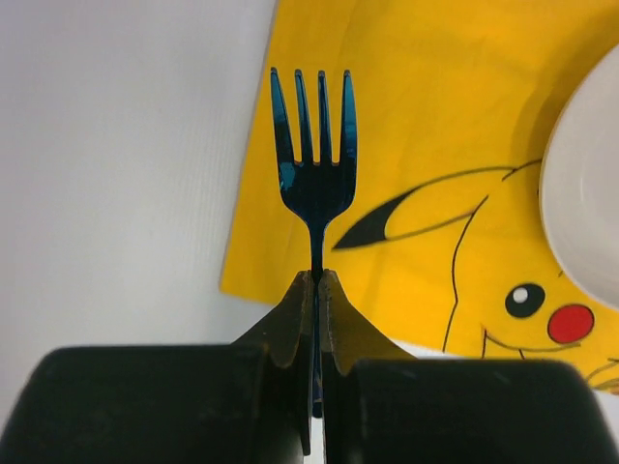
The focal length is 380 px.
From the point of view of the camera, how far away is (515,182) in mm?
255

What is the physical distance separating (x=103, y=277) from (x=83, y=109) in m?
0.12

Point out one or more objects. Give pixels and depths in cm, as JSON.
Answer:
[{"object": "fork", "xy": [317, 190], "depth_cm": 14.0}]

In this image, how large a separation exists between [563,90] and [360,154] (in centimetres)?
13.4

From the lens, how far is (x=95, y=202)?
10.47 inches

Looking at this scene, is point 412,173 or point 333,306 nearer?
point 333,306

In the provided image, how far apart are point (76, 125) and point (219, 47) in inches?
4.33

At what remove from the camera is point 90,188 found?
0.26 metres

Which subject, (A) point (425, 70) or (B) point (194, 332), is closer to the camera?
(A) point (425, 70)

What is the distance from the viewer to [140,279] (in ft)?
0.93

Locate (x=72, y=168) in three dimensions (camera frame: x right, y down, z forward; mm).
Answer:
(-168, -44, 259)

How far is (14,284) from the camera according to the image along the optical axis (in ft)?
0.94

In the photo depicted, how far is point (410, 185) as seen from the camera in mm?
257

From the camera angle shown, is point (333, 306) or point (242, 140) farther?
point (242, 140)

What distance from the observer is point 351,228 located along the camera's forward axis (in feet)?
0.87

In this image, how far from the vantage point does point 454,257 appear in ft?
0.89

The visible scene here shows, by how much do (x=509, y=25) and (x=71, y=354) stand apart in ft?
0.90

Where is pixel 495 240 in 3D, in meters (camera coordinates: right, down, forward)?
(0.129, 0.005, 0.267)
